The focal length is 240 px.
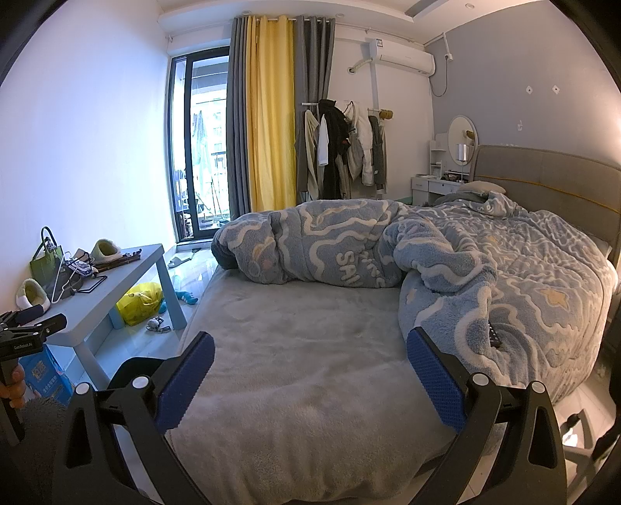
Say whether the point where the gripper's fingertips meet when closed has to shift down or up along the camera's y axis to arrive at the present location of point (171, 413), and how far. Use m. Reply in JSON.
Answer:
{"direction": "down", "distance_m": 0.018}

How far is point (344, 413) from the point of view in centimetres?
25.2

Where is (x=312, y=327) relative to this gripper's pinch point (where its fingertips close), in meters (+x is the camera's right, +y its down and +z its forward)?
(0.003, 0.085, 0.305)

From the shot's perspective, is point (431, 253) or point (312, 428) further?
point (431, 253)

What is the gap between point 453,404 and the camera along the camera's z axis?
0.206 feet

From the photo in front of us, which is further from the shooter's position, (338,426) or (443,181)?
(443,181)

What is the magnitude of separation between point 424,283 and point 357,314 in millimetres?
150

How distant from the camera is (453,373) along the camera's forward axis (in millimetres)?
71

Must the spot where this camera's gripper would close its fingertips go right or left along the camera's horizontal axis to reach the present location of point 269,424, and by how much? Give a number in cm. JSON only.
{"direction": "left", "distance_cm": 5.1}

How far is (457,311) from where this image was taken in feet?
0.951

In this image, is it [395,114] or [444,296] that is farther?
[395,114]

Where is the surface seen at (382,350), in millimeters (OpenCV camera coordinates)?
(119, 145, 362)

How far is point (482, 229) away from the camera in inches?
37.80

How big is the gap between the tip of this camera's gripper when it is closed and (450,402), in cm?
8.3

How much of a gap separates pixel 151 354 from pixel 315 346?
38.50 inches

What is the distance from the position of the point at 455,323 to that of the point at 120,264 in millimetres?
1073

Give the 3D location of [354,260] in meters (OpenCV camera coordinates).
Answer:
(0.112, -0.005, 0.598)

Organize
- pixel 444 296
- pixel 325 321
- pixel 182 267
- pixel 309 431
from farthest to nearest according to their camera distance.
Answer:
1. pixel 182 267
2. pixel 325 321
3. pixel 444 296
4. pixel 309 431

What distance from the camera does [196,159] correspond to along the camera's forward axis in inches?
87.13

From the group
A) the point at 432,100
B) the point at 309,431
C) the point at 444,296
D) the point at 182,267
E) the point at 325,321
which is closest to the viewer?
the point at 309,431

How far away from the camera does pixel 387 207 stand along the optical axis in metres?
0.703

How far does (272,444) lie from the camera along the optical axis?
21.4cm

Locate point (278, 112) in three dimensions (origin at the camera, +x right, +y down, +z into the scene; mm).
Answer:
(-296, -1382, 1884)

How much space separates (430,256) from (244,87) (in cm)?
220.4

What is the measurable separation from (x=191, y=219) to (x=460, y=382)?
2.749m

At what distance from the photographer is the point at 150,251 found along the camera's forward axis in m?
0.893

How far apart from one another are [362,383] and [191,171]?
8.472 ft
